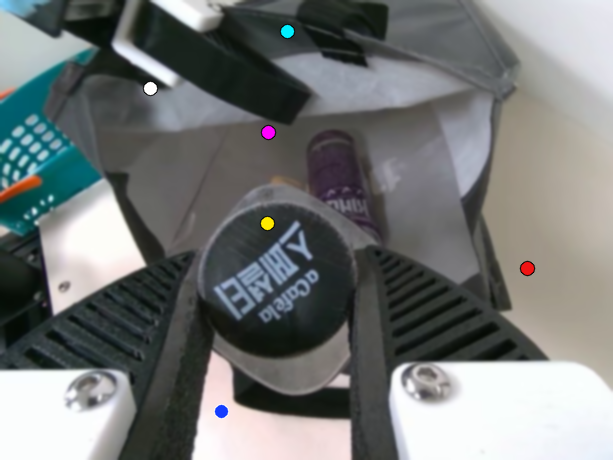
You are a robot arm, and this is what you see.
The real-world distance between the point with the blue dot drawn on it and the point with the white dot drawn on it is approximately 27.6 centimetres.
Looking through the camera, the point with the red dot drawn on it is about 36.8 centimetres away.
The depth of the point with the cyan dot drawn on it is 21.6 centimetres.
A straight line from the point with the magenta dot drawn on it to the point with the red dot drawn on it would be 29.9 centimetres long.
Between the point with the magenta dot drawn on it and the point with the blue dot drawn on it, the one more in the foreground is the point with the blue dot drawn on it.
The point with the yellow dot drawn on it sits 9.8 centimetres from the camera.
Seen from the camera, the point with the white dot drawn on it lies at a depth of 25.0 centimetres.
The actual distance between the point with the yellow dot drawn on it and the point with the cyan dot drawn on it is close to 15.6 centimetres.
